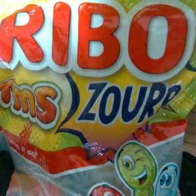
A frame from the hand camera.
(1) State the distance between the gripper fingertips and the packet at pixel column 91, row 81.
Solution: 50 millimetres
